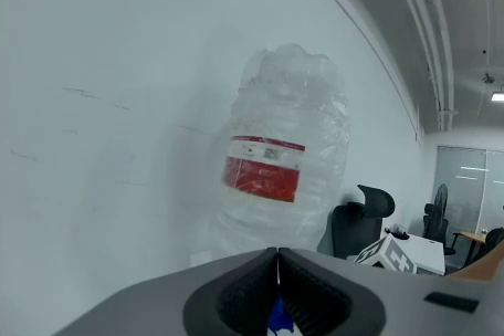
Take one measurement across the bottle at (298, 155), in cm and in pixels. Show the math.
Real size ≈ 21.5 cm
Opposite edges: (230, 145), (344, 163)
Apparent size = √((344 − 230)² + (163 − 145)²) = 115 px
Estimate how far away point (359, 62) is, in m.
0.839
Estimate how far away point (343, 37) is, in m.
0.727
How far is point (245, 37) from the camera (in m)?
0.426
